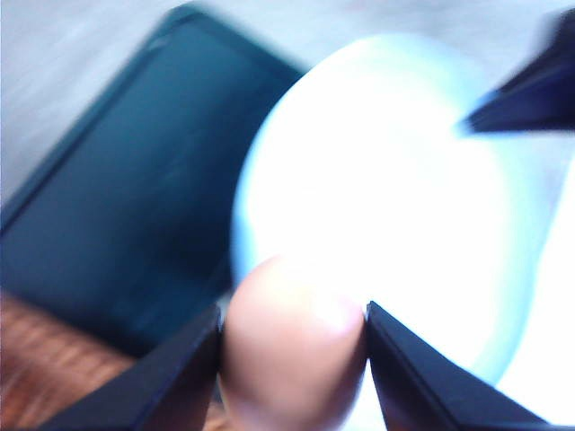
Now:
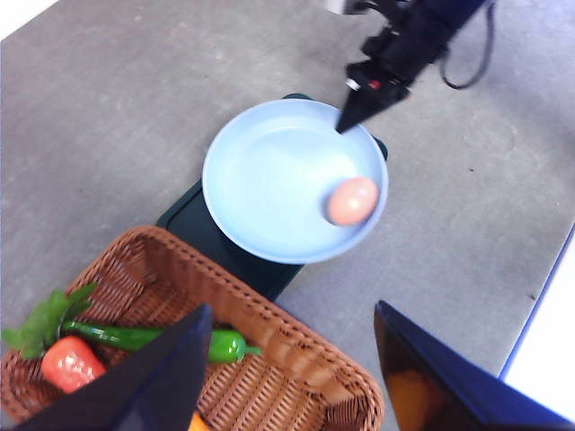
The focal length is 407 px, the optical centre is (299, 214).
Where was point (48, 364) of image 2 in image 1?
out of view
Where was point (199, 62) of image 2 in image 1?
out of view
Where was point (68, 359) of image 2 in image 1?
out of view
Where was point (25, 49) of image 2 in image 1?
out of view
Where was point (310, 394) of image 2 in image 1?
out of view
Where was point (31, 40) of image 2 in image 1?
out of view
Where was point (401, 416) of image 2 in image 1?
on the gripper
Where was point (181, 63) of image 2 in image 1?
out of view
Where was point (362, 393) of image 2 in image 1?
out of view
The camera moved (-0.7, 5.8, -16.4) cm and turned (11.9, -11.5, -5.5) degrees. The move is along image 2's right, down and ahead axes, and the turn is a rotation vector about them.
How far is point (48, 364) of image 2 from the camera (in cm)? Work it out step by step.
Same point in image 1: out of view, so can't triangulate
Estimated depth ≈ 34.8 cm
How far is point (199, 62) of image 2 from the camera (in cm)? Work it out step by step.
Same point in image 1: out of view, so can't triangulate
Estimated depth ≈ 59.8 cm
